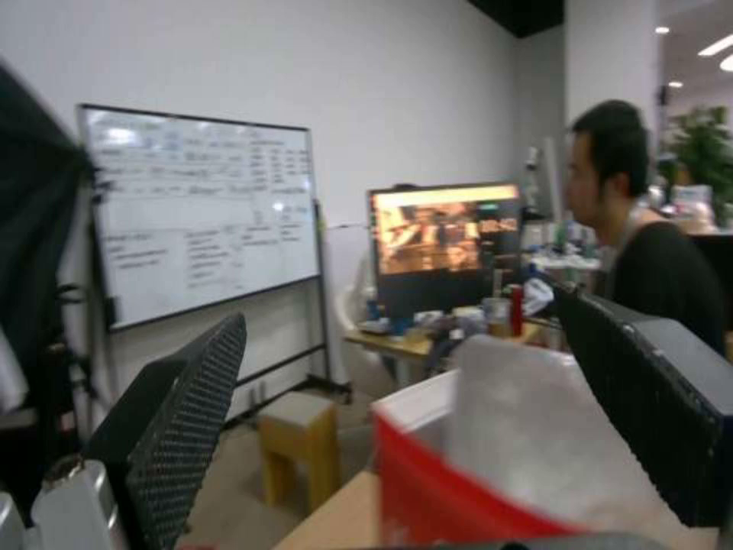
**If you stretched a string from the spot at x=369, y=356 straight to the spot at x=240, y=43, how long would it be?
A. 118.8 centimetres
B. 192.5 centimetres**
B

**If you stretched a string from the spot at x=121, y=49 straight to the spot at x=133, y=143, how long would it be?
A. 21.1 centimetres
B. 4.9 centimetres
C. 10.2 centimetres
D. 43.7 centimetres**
D

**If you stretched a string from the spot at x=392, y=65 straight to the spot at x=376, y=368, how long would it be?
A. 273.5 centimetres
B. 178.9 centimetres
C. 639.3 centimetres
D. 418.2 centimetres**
A

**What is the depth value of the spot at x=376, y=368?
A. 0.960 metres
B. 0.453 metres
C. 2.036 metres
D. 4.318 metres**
C

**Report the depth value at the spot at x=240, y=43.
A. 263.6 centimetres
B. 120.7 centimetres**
A

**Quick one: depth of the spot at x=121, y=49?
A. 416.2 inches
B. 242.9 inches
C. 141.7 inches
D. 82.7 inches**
D

